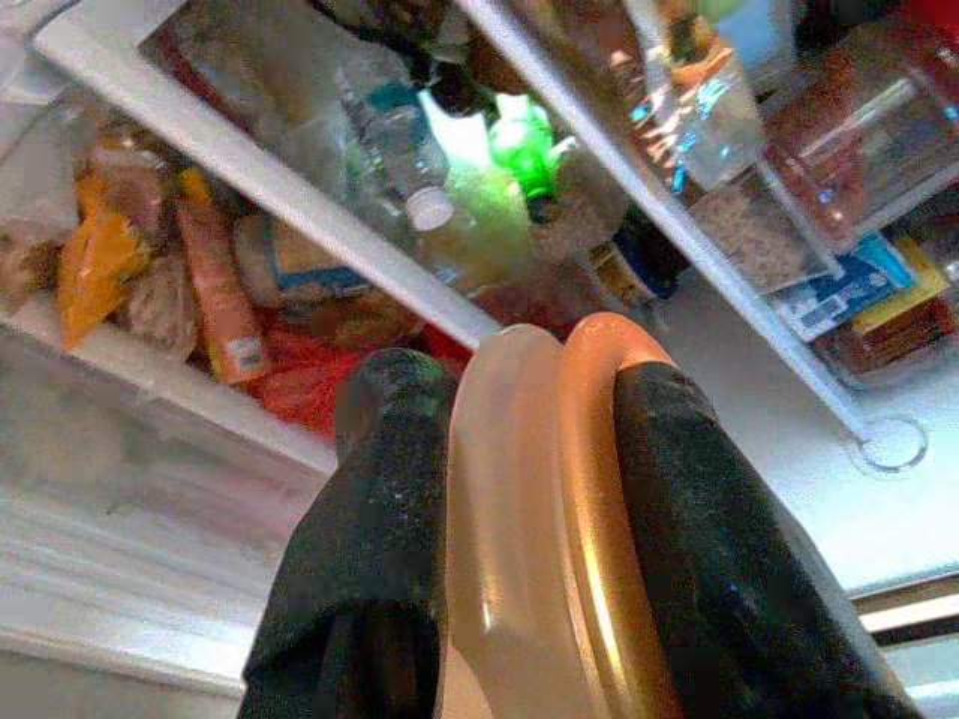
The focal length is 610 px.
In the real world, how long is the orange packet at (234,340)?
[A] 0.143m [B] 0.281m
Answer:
A
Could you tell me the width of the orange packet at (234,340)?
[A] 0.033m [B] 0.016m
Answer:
A
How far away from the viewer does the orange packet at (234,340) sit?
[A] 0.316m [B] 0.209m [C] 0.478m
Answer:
C
